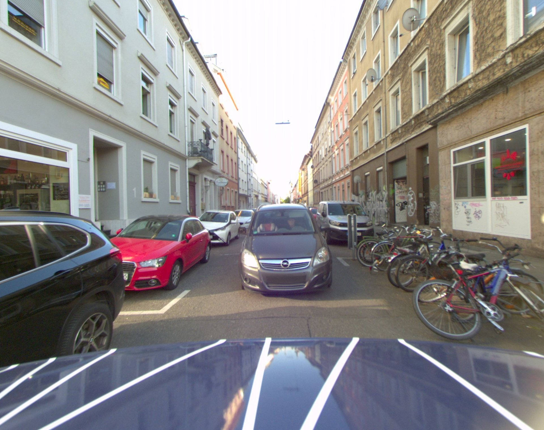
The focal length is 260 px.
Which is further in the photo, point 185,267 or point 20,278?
point 185,267

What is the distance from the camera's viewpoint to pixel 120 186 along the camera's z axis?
942 cm

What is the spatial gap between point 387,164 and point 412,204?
3555 mm

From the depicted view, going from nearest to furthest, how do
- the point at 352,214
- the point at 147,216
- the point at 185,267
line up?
the point at 185,267
the point at 147,216
the point at 352,214

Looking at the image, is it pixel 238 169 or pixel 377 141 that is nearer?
pixel 377 141

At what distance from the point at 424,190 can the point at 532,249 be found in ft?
18.7

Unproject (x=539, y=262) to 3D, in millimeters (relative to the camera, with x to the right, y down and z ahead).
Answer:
(6210, 1098, 6100)

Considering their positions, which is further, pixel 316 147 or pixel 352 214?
pixel 316 147

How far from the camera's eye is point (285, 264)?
4.46 metres

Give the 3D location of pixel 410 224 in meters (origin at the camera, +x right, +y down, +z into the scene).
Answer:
(6.59, 0.44, 12.34)

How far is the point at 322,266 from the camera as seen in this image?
4.57m

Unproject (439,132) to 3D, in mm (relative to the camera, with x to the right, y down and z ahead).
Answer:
(6274, -3101, 9670)

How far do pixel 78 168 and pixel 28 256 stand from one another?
6553mm

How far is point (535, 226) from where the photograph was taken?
614cm

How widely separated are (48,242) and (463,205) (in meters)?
10.4

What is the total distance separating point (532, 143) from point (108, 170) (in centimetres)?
1255

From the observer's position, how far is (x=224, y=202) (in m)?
25.6

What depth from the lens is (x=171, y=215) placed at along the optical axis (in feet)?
44.2

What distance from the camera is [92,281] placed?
2.65 m

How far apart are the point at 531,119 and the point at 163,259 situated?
8806mm

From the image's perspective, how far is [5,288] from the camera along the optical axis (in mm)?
1999

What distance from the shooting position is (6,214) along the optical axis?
7.87 m

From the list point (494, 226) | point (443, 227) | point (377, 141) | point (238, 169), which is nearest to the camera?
point (494, 226)
